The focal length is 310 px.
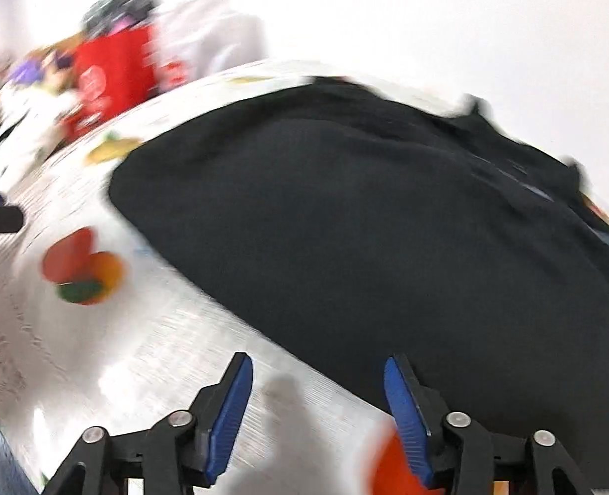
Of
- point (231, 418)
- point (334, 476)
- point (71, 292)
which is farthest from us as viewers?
point (71, 292)

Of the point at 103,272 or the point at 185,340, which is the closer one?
the point at 185,340

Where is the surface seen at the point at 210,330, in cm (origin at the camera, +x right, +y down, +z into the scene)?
(-5.6, 4.8, 17.1)

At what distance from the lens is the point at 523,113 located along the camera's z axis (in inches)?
16.37

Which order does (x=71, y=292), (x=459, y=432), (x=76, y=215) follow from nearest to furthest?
1. (x=459, y=432)
2. (x=71, y=292)
3. (x=76, y=215)

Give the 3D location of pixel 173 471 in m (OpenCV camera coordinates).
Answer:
(-0.031, 0.050, 0.052)

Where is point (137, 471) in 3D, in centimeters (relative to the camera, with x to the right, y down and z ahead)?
(-4.7, 5.9, 5.7)

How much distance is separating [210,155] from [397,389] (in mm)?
210

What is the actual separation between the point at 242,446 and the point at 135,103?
30.18 inches

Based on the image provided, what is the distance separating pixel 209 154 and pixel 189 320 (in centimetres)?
13.0

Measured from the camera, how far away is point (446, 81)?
464 mm

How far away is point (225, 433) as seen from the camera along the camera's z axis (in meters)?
0.07

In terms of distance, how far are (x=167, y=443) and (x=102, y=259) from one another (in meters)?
0.18

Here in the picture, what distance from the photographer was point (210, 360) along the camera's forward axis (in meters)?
0.16

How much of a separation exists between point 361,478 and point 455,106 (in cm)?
58.5

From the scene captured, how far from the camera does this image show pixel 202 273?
0.555 ft

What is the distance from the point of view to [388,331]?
144mm

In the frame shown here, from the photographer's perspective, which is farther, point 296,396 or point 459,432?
point 296,396

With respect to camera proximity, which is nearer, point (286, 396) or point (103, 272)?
point (286, 396)

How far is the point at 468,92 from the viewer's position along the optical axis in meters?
0.45

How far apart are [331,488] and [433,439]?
9.0 centimetres

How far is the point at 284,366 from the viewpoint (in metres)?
0.16

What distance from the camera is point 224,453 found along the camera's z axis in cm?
6.9
